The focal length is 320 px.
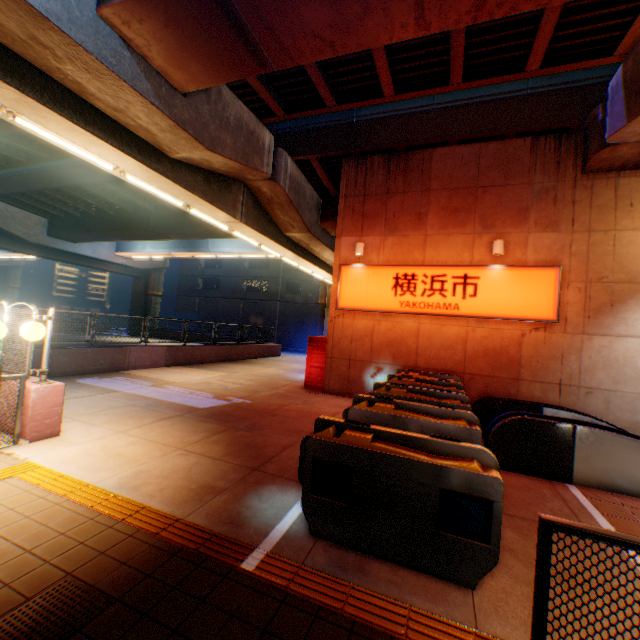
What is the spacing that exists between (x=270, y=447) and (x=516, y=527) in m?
3.93

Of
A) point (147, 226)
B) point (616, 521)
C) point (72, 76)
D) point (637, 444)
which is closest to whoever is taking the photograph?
point (616, 521)

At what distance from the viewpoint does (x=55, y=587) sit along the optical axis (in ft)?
8.50

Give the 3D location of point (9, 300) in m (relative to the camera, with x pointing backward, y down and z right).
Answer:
(-43.38, -2.64, -42.09)

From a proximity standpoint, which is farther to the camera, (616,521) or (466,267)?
(466,267)

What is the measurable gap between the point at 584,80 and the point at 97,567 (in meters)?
15.2

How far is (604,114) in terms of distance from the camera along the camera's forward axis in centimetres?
860

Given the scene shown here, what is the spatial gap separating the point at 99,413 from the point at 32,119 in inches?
254

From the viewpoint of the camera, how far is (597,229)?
920 centimetres

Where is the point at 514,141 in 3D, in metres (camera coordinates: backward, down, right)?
(-10.11, -5.64, 6.14)

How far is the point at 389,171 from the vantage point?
11484 mm

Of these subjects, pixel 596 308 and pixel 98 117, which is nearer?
pixel 98 117

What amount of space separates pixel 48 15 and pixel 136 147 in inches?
124

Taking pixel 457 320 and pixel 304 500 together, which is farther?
pixel 457 320

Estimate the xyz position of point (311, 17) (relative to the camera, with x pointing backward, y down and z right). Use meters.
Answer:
(-5.55, -5.25, -0.15)

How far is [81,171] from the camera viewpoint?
17766mm

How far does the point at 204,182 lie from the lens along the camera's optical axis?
10.5m

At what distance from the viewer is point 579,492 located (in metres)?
5.20

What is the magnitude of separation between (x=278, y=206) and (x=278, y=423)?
951 centimetres

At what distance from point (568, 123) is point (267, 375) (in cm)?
1397

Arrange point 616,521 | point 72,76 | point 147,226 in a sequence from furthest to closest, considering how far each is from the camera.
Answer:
point 147,226 > point 72,76 > point 616,521

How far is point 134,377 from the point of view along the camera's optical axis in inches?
453

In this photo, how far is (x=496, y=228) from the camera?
1014 centimetres
